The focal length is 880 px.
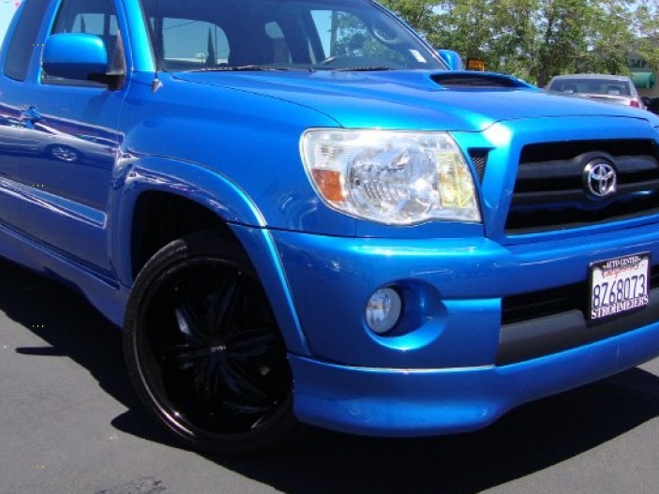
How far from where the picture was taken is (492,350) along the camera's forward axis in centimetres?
269

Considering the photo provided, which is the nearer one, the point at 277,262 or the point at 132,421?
the point at 277,262

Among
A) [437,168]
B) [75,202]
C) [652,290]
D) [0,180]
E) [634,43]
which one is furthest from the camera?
[634,43]

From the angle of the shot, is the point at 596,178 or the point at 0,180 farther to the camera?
the point at 0,180

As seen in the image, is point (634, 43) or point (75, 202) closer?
point (75, 202)

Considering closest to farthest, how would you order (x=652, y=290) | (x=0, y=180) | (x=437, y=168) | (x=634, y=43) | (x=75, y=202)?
(x=437, y=168), (x=652, y=290), (x=75, y=202), (x=0, y=180), (x=634, y=43)

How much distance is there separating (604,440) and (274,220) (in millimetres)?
1632

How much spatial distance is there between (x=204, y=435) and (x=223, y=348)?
32 centimetres

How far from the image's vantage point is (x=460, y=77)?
3.62 meters

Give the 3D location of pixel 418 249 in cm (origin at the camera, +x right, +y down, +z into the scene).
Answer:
(27, 1, 264)

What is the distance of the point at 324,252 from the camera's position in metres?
2.64

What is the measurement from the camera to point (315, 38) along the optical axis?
4.40 meters

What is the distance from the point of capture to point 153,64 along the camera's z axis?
3607 millimetres

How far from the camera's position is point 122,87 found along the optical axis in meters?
3.63

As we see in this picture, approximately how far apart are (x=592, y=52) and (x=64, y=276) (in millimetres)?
41101

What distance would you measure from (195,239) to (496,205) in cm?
107

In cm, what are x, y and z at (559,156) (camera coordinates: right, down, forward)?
(78, -31, 298)

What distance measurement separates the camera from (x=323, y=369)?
273cm

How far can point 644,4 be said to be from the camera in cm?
4461

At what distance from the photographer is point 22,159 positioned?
447 cm

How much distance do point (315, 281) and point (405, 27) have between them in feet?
8.40

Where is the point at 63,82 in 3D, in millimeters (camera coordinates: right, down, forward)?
(-1291, -800, 4238)

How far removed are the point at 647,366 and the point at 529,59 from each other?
38.7 m
